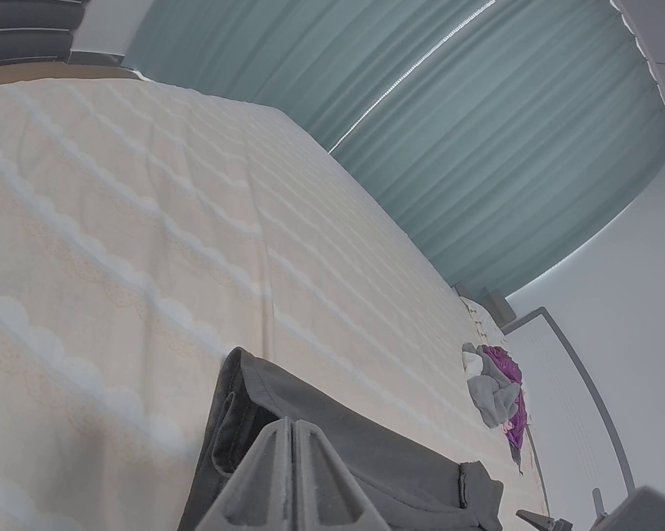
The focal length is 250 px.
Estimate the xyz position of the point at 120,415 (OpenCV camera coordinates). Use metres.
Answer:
(-0.112, 0.079, 0.092)

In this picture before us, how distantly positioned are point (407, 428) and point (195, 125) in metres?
0.58

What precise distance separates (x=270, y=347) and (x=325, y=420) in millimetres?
78

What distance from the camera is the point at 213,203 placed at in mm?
279

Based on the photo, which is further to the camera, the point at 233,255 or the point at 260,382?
the point at 233,255

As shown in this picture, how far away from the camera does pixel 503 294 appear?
1.92m

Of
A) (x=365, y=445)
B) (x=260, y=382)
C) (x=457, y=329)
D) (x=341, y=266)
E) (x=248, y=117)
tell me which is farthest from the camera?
(x=457, y=329)

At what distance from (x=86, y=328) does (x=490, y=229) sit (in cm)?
203.4

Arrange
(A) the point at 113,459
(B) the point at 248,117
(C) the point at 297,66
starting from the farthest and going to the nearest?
(C) the point at 297,66 → (B) the point at 248,117 → (A) the point at 113,459

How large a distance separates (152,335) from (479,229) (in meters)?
1.95

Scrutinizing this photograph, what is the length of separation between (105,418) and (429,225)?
1828mm

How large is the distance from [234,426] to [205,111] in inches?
22.89

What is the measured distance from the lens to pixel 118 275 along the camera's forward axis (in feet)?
0.46

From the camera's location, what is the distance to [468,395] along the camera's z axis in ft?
1.87

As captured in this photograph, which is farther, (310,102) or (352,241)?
(310,102)

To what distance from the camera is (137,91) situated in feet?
1.03

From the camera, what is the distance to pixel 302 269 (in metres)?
0.33

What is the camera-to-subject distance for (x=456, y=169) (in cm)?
151.9

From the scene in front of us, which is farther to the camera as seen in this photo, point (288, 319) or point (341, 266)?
point (341, 266)

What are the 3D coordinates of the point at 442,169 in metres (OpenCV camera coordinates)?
(0.693, -0.604, 1.529)

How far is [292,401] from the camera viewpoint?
17.7 centimetres

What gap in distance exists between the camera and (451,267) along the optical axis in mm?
1845

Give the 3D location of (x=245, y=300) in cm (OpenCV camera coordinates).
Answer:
(-8.0, 3.1, 22.3)
